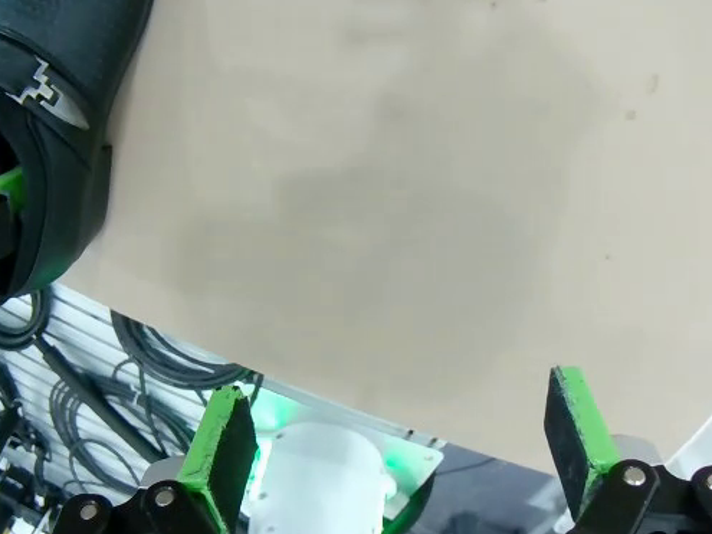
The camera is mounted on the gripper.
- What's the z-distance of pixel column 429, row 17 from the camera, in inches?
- 9.5 inches, roughly.
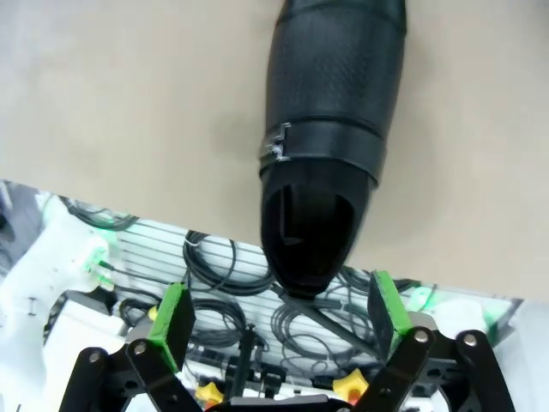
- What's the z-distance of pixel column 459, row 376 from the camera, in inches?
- 3.1 inches, roughly.
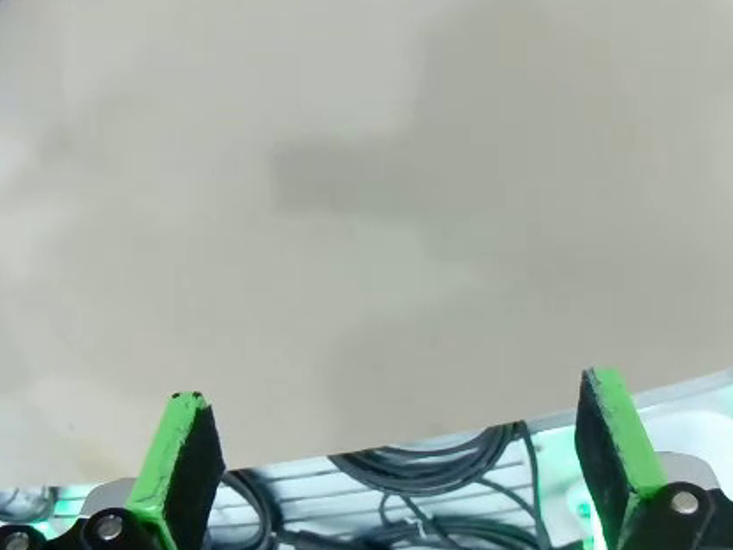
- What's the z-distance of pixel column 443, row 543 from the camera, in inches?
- 22.8 inches, roughly.
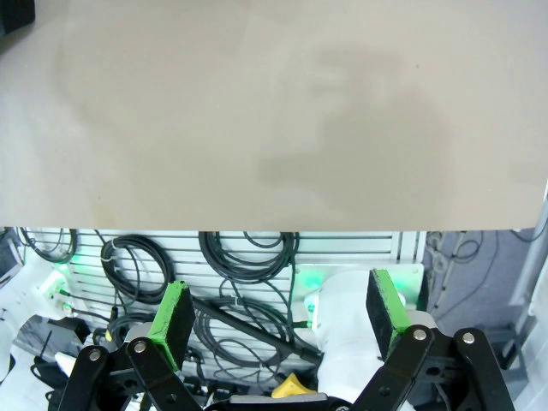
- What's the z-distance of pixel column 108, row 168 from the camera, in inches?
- 14.5 inches, roughly.
